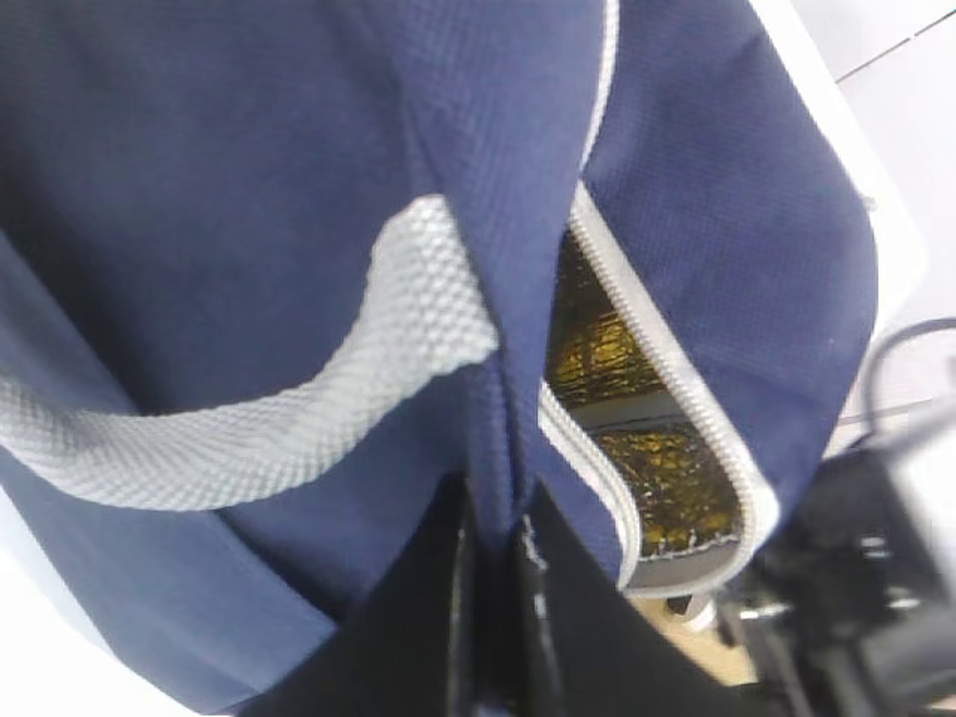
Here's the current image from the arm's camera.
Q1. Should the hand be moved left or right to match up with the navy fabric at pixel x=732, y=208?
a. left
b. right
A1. b. right

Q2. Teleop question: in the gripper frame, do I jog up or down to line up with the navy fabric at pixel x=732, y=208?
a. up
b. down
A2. a. up

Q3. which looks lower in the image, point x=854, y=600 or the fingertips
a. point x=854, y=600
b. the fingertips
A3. a. point x=854, y=600

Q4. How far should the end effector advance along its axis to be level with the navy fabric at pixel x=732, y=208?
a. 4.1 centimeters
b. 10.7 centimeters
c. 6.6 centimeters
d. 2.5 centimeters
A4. c. 6.6 centimeters

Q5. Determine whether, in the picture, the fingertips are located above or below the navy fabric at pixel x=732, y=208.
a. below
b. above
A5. a. below

